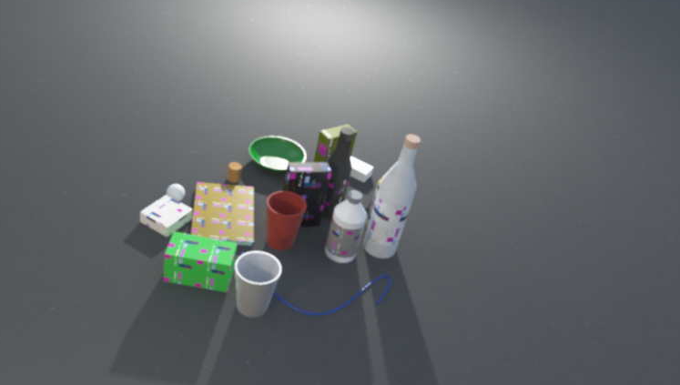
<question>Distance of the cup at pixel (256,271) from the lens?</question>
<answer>1.25 m</answer>
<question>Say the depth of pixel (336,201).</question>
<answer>1.48 m</answer>
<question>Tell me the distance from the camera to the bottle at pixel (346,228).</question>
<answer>1.35 m</answer>
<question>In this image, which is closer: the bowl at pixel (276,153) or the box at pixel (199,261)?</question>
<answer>the box</answer>
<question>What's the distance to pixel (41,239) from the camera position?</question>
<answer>1.29 m</answer>
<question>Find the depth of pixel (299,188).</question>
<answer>1.40 m</answer>
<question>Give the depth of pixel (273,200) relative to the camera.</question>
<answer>1.38 m</answer>
